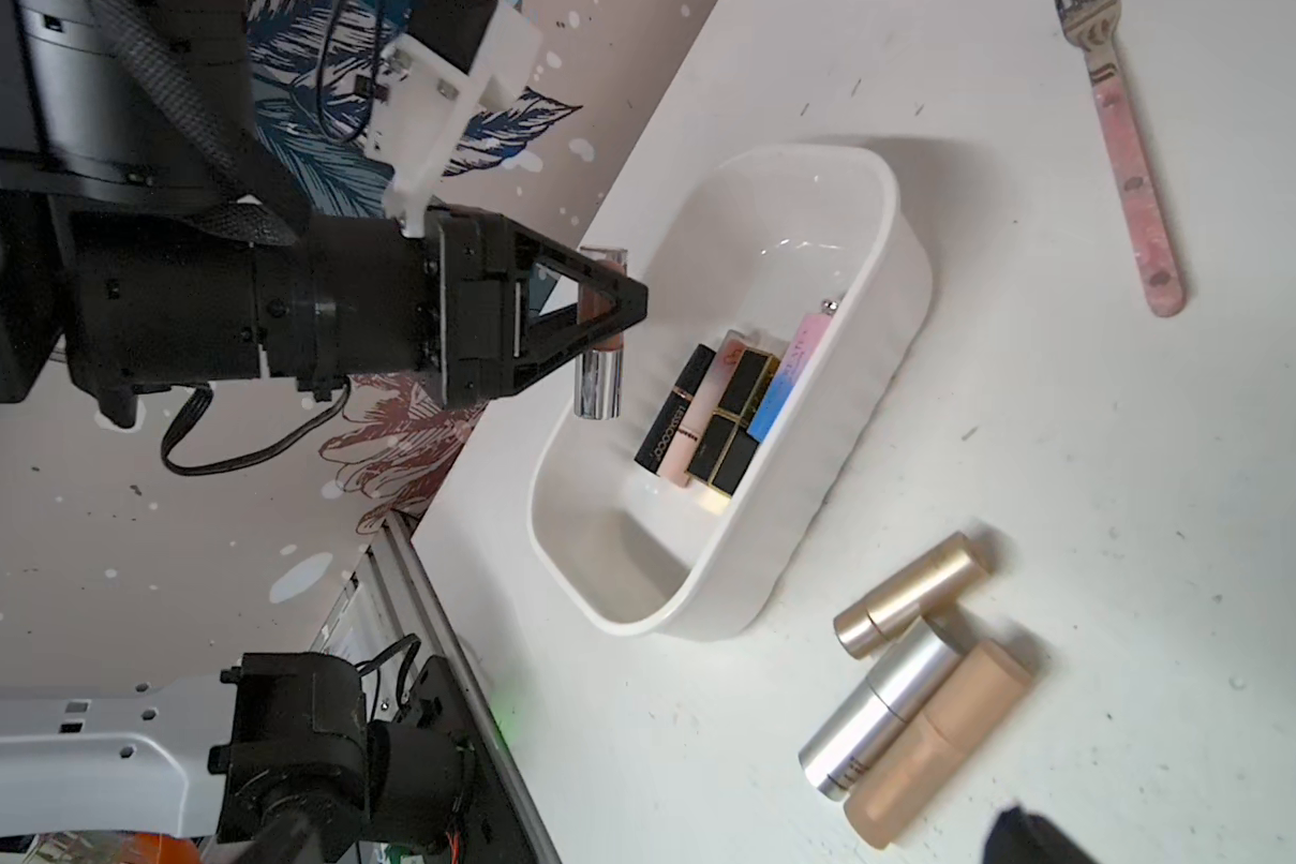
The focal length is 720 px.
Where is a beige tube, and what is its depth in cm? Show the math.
Position in the image: (988, 684)
Edge pixels: (856, 831), (1011, 657)
Size in pixels = √((1011 − 856)² + (831 − 657)²) = 233 px
Actual size ≈ 8.2 cm
Depth = focal length × actual size / size in pixels = 720 × 8.2 / 233 = 25.3 cm
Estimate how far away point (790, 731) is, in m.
0.32
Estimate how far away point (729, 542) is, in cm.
30.9
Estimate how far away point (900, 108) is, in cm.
42.4
